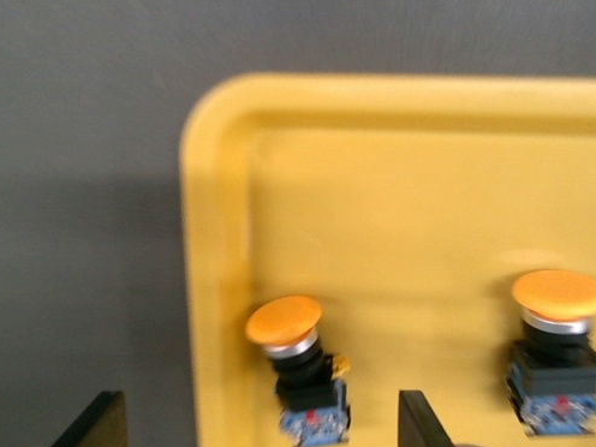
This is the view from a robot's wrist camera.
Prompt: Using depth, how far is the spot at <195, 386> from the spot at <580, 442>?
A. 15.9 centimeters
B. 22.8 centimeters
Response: B.

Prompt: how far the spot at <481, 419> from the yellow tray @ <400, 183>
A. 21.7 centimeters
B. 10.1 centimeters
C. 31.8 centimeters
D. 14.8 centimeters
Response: D.

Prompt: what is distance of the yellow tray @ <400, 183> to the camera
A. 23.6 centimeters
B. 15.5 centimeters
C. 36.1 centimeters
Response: A.

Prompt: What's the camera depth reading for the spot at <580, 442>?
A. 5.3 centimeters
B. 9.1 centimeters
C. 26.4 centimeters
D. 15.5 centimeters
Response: C.

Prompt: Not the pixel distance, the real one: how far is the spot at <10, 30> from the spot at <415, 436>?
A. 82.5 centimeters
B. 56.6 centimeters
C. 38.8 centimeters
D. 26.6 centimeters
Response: D.

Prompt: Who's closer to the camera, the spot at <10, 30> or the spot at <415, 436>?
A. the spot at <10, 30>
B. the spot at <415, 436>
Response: B.

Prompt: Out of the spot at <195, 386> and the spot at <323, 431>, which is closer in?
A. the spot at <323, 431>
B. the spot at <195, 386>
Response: A.

